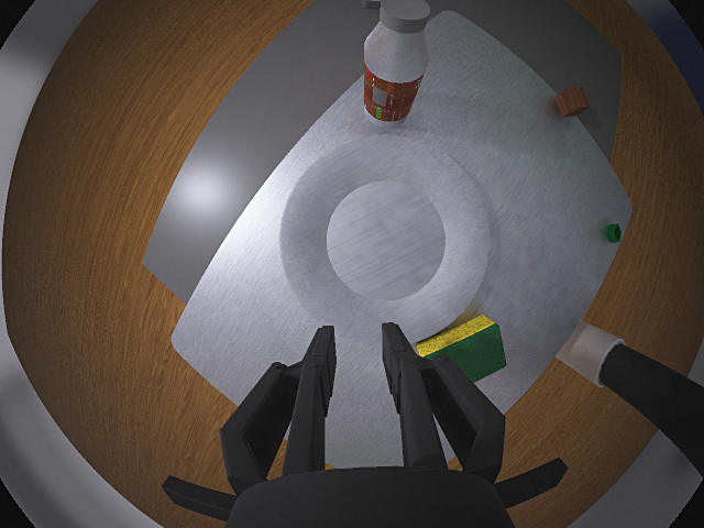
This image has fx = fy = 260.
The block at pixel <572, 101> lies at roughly 20 cm from the camera.
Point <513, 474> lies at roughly 101 cm from the camera.
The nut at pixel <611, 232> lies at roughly 23 cm from the camera.
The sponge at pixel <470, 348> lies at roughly 23 cm from the camera.
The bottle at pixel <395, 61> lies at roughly 13 cm from the camera.
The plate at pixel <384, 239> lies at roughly 25 cm from the camera.
